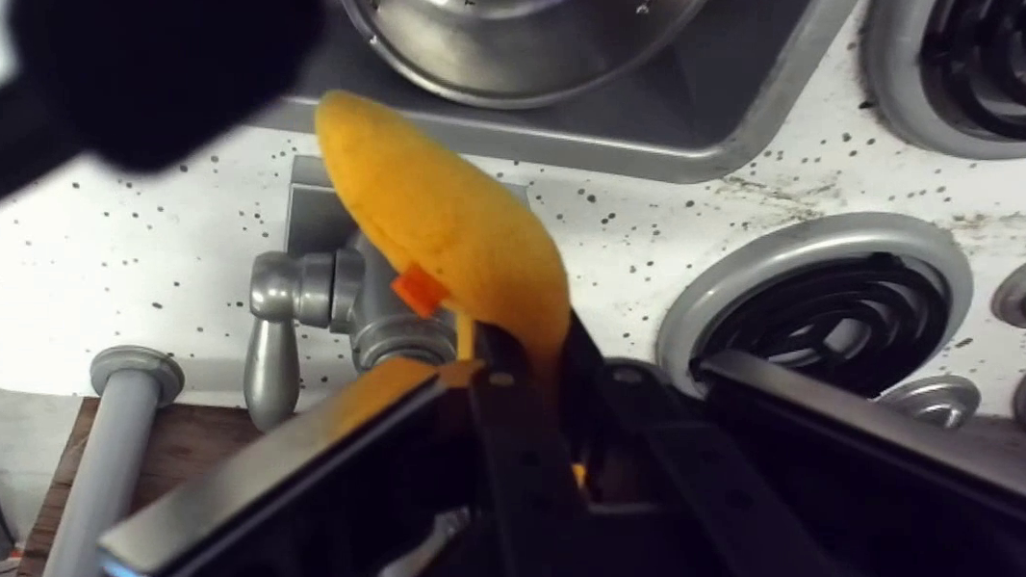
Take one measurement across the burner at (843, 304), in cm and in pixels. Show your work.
True size: about 12.4 cm
Edge pixels: (674, 303), (966, 306)
Apparent size = sqrt((966 - 674)^2 + (306 - 303)^2) = 292 px
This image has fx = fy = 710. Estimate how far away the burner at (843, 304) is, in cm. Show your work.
Depth = focal length * true size / apparent size = 710 * 12.4 / 292 = 30.2 cm
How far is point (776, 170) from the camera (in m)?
0.262
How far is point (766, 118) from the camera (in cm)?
24.0
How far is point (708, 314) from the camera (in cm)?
30.6
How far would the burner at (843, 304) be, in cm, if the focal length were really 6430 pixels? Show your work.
Depth = focal length * true size / apparent size = 6430 * 12.4 / 292 = 273.1 cm
